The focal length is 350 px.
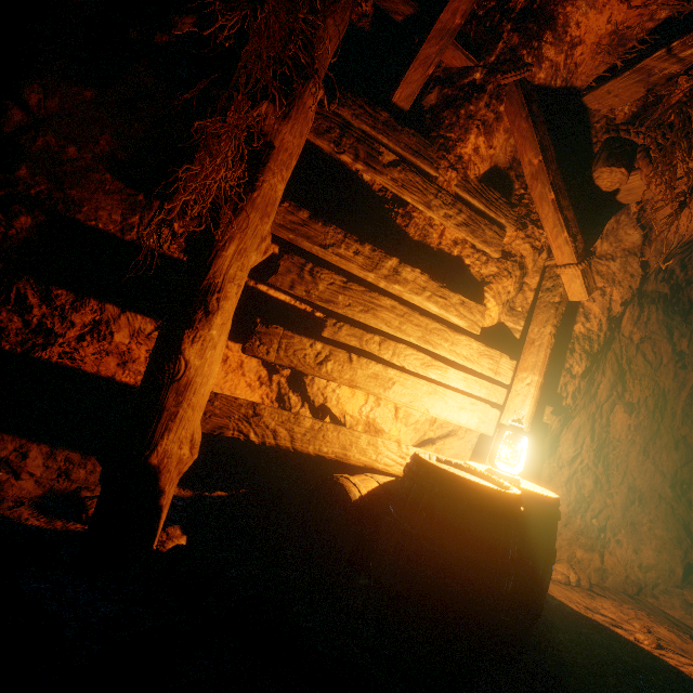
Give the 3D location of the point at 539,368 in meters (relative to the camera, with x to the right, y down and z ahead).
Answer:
(1.63, 0.19, 2.92)

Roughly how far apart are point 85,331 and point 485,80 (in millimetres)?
3322

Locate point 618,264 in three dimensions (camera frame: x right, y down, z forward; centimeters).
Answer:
(294, -88, 374)

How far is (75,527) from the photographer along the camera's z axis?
2.01 metres

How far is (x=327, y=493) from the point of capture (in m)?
2.45

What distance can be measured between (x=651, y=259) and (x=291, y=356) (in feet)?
13.0

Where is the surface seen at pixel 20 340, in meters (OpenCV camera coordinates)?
(-1.95, -0.04, 2.07)

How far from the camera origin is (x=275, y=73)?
193cm

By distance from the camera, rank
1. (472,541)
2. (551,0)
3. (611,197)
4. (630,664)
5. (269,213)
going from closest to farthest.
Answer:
(472,541), (269,213), (551,0), (630,664), (611,197)

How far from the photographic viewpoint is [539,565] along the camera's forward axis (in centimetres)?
202

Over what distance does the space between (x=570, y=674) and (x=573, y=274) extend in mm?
2858

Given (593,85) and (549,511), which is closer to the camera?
(549,511)

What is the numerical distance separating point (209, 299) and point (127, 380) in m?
1.06

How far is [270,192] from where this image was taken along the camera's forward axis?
6.34ft

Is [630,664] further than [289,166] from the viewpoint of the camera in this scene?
Yes

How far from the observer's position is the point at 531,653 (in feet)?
7.85

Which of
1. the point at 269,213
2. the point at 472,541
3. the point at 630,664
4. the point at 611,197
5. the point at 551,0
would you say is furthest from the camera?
the point at 611,197

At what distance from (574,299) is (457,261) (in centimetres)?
105

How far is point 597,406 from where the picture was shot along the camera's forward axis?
4348 millimetres

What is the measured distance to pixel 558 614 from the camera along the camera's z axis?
125 inches

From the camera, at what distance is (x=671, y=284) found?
449cm

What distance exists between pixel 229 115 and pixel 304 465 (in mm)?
2511

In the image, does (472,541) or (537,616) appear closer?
(472,541)
